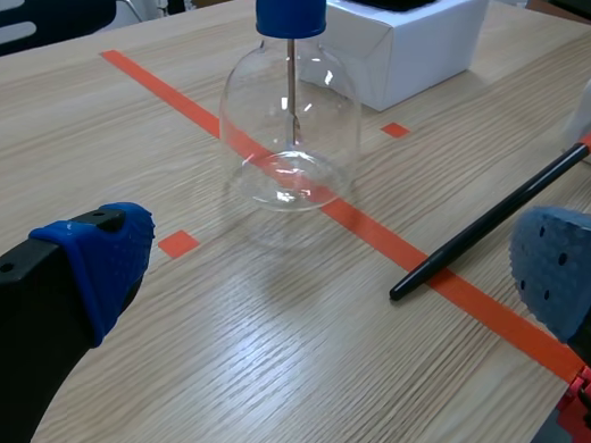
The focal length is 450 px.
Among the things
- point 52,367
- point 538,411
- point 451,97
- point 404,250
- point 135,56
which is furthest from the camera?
point 135,56

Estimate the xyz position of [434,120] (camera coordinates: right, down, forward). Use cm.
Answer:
(12.5, -9.1, 40.5)

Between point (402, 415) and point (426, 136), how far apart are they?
9.89 inches

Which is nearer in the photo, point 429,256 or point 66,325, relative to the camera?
point 66,325

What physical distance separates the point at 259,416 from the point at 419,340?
0.091 m

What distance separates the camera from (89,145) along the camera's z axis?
36.0 centimetres

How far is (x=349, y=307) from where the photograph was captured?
9.69 inches

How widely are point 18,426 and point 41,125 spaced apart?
37.6cm

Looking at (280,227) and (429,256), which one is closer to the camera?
(429,256)

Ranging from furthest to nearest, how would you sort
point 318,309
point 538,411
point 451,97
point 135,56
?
point 135,56, point 451,97, point 318,309, point 538,411

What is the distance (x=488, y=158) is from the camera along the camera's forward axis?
0.362 m

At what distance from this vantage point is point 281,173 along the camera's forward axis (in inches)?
10.81

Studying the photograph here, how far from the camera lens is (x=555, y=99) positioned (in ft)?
1.458

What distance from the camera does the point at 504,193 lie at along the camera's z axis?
0.328 m

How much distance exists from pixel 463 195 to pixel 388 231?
72mm

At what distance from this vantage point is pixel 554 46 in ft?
1.811

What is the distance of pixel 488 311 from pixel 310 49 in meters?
0.177

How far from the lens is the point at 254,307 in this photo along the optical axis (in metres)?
0.244

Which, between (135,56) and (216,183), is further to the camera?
(135,56)

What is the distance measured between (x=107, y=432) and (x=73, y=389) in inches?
1.16

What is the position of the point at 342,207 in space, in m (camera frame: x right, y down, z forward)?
(0.032, -0.010, 0.310)

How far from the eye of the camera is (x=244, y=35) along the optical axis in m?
0.552

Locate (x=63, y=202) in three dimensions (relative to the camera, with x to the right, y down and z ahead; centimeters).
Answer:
(-16.1, -1.3, 30.6)
